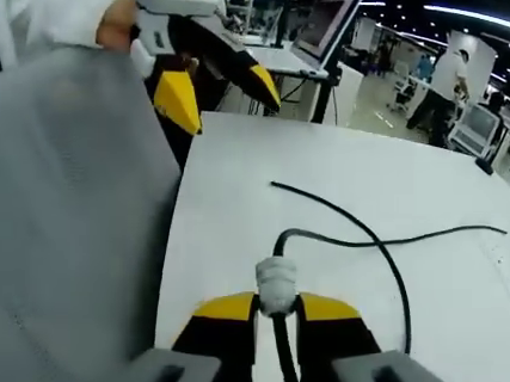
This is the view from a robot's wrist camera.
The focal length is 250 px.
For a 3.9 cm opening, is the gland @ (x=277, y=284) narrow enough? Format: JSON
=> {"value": true}
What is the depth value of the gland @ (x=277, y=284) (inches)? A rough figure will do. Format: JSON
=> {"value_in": 5}
